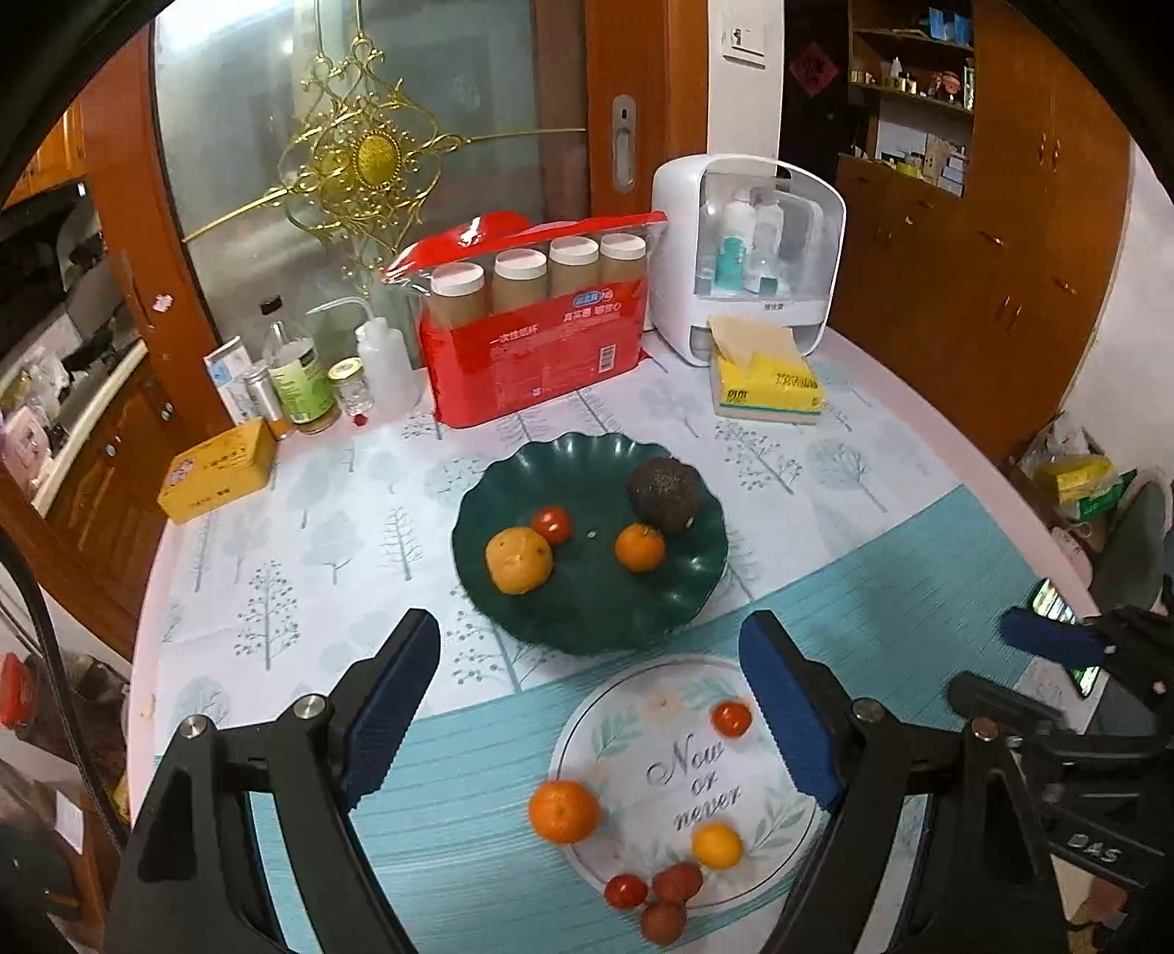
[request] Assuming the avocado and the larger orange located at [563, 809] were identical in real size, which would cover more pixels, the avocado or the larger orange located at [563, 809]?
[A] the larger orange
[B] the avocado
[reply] [A]
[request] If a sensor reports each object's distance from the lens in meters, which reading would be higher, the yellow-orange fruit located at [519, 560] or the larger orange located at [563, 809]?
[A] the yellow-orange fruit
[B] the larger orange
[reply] [A]
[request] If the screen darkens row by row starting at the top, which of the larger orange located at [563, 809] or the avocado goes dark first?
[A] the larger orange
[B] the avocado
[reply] [B]
